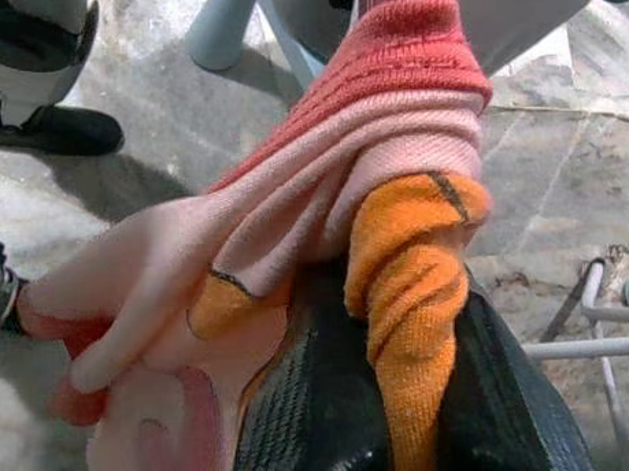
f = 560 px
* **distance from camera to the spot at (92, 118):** 75.3 cm
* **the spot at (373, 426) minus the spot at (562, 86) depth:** -105.6 cm
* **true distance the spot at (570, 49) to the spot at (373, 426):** 128.0 cm
